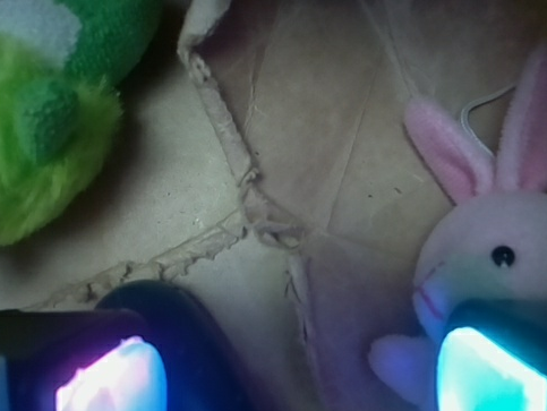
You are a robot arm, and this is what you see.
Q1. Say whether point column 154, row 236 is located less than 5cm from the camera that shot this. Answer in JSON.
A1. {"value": false}

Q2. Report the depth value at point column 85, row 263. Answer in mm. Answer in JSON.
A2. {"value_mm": 90}

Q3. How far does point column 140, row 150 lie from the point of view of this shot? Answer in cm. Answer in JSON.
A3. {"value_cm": 9.3}

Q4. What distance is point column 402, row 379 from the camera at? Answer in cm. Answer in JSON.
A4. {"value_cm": 7.7}

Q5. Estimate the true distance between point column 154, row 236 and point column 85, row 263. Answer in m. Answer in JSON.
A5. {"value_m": 0.018}

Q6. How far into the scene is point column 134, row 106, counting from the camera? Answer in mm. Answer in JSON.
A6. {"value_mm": 93}

